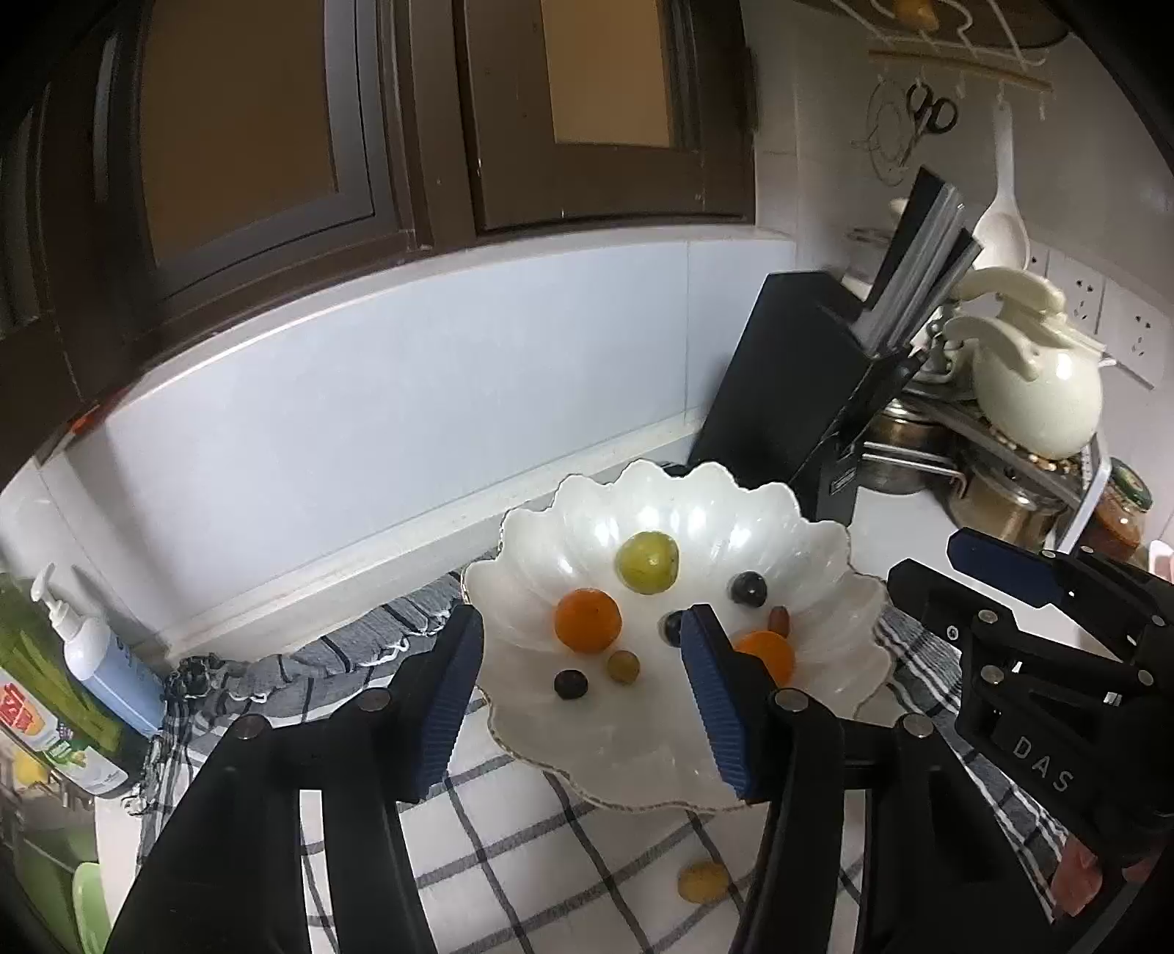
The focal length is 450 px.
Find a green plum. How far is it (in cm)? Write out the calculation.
Pixel: (646, 561)
Edge pixels: (613, 563), (679, 563)
Size in pixels = 679 - 613 = 66 px
True size ≈ 5.0 cm
Distance from the camera = focal length · true size / size in pixels = 450 · 5.0 / 66 = 34.1 cm
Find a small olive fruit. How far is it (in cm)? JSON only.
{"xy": [624, 666], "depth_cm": 28.6}
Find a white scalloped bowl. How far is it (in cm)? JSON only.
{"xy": [660, 759], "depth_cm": 24.4}
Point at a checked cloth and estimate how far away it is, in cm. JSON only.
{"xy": [557, 851], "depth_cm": 20.7}
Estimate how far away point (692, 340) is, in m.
0.431
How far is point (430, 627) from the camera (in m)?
0.346
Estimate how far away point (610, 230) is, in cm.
37.1
